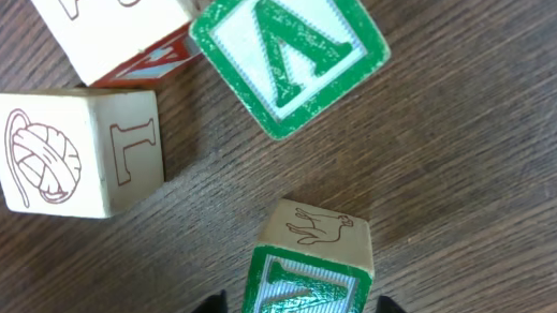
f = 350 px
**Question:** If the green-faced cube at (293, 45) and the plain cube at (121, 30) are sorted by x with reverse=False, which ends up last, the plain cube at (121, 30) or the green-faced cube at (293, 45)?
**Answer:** The green-faced cube.

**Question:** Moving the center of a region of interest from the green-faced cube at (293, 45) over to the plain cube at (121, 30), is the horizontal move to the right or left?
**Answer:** Left.

